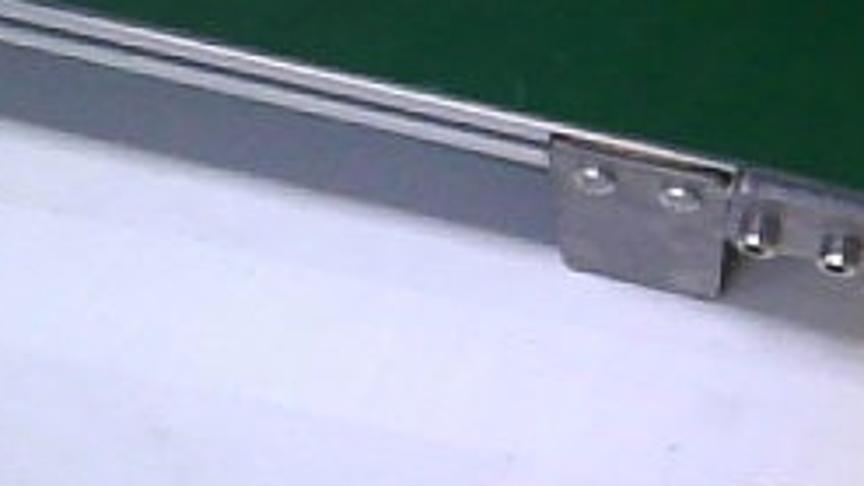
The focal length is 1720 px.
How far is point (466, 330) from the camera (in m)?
0.36
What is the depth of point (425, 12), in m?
0.31
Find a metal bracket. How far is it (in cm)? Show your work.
Pixel: (638, 215)
Endpoints: (559, 197), (726, 236)
Span in pixels = √((726 - 559)² + (236 - 197)²) = 171 px
True span ≈ 3.2 cm
Depth = focal length · true span / span in pixels = 1720 · 3.2 / 171 = 32.2 cm
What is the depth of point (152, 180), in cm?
36.9
